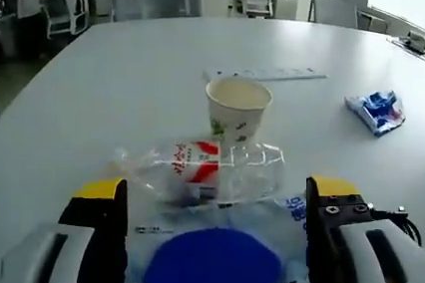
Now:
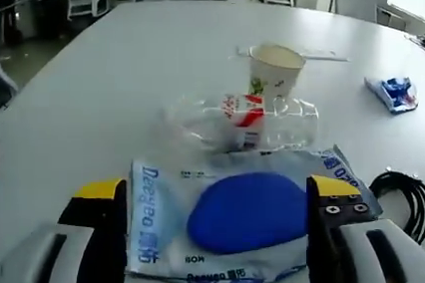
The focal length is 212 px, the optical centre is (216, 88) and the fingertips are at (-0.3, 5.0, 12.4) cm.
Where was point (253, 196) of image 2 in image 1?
[212, 254]
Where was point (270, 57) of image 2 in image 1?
[229, 98]
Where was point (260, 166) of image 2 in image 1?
[220, 221]
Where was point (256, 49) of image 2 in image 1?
[214, 88]
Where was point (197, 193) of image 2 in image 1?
[152, 249]
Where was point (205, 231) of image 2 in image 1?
out of view
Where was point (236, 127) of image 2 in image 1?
[188, 182]
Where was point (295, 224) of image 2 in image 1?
[257, 282]
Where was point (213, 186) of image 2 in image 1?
[170, 242]
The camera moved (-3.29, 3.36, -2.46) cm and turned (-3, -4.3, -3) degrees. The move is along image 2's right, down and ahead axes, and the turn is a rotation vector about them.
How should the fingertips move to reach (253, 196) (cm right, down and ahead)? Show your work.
Same point in image 1: (212, 254)
Lens distortion: too large to triangulate
Depth by eye: about 16.1 cm
Right of the camera: about 3.1 cm
Down from the camera: about 9.2 cm
Offset = (right, down, depth) - fingertips = (3.1, 9.2, 16.1) - (-0.3, 5.0, 12.4) = (3.4, 4.2, 3.7) cm
Between the fingers? no
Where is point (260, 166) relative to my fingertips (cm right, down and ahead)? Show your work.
Same point in image 1: (220, 221)
Lens distortion: too large to triangulate
Depth by eye: about 18.9 cm
Right of the camera: about 4.2 cm
Down from the camera: about 7.5 cm
Offset = (right, down, depth) - fingertips = (4.2, 7.5, 18.9) - (-0.3, 5.0, 12.4) = (4.5, 2.5, 6.5) cm
Between the fingers? no
